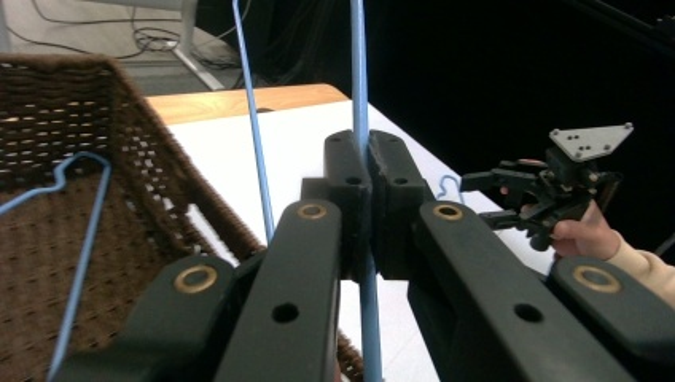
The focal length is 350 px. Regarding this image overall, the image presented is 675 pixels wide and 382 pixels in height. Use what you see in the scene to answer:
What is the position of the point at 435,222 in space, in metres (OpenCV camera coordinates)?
(0.022, 0.007, 0.076)

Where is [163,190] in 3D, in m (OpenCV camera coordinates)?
(-0.146, -0.001, 0.289)

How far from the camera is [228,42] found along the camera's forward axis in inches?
80.83

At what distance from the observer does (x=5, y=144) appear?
0.291m

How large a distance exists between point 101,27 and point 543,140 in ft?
7.077

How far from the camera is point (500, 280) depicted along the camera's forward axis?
2.30 inches

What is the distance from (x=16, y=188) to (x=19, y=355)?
157mm

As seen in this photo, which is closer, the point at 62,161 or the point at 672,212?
the point at 62,161

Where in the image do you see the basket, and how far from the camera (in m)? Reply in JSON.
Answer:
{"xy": [50, 88], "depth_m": 0.286}

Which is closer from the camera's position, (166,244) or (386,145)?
(386,145)

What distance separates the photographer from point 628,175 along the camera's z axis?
106.7 cm

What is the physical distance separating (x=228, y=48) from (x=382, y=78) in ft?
3.967

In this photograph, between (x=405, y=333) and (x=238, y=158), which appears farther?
(x=238, y=158)

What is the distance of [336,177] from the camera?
9.3 cm

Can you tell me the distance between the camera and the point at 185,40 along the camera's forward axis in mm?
1837

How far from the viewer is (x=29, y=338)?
23.3cm

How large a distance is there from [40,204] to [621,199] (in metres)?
1.419

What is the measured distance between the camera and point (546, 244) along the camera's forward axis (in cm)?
43.9
